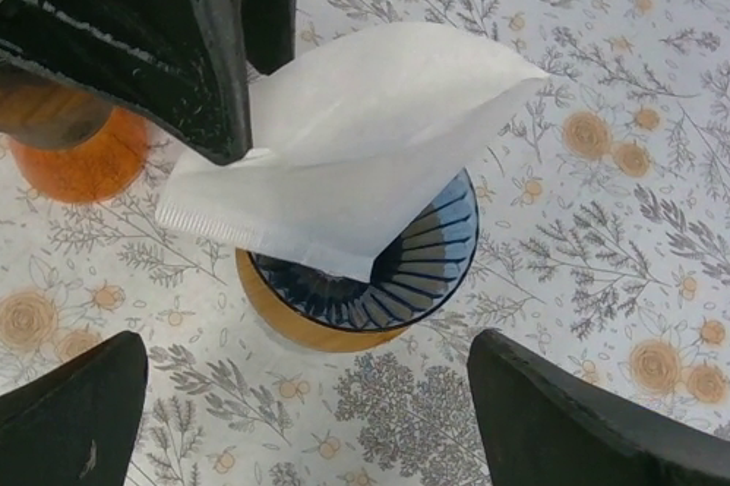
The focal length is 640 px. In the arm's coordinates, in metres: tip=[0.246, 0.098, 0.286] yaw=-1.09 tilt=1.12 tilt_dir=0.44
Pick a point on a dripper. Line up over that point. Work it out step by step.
Dripper: at (419, 265)
Spot straight below the gripper: (270, 393)
Error right in the picture: about 0.059 m
Error up in the picture: about 0.048 m
Picture right, in the arm's axes = (cos(yaw), sin(yaw)) = (cos(-1.09), sin(-1.09)) = (0.462, -0.887)
Picture up, in the arm's axes = (-sin(yaw), cos(yaw)) = (0.887, 0.462)
Move = error right * picture right + error up * picture up = 0.059 * (0.462, -0.887) + 0.048 * (0.887, 0.462) = (0.070, -0.030) m
Goal = tip + move = (0.246, 0.098) + (0.070, -0.030) = (0.316, 0.068) m
Distance to move = sqrt(0.070^2 + (-0.030)^2) = 0.076 m
Already lined up (within 0.02 m)? 0.076 >= 0.02, so no
